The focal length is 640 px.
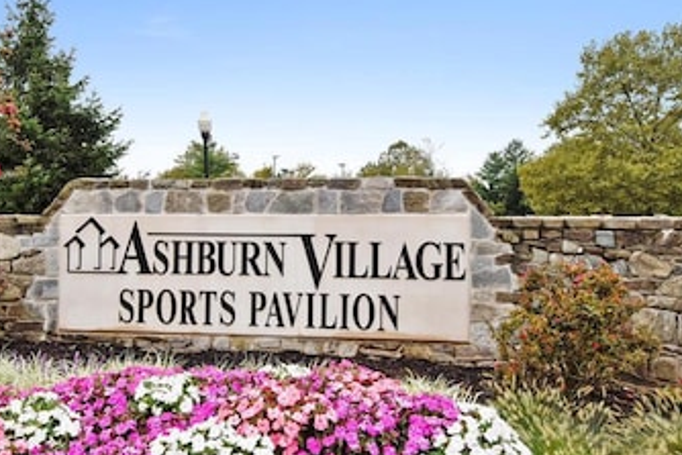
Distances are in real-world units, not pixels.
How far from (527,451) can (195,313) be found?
3411mm

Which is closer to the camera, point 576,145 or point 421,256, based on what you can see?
point 421,256

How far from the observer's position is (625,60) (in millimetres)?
23378

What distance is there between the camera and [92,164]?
473 inches

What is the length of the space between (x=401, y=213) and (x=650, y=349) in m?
2.03

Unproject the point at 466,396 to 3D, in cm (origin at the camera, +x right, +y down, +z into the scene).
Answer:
(80, 109, 427)

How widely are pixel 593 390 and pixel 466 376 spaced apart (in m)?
1.00

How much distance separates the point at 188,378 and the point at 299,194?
236 cm

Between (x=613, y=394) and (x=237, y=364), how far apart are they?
2817 millimetres

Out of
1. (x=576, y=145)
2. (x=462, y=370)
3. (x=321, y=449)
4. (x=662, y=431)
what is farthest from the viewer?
(x=576, y=145)

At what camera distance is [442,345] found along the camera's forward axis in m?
5.39

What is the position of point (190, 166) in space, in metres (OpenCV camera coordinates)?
(-5.88, -2.39, 24.55)

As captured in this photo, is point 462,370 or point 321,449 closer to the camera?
point 321,449

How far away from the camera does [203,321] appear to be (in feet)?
18.5

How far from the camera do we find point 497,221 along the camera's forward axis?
17.6ft

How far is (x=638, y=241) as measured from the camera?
4.97m

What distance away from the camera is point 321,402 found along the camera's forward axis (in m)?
3.05

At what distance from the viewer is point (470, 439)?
2.86 m

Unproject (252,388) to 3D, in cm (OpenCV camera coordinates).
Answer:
(-46, 82, 330)

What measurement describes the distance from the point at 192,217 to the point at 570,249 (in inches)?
123

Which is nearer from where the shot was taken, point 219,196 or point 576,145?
point 219,196

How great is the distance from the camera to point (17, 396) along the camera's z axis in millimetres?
3322

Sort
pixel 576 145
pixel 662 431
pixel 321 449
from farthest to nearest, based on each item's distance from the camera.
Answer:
pixel 576 145 → pixel 662 431 → pixel 321 449
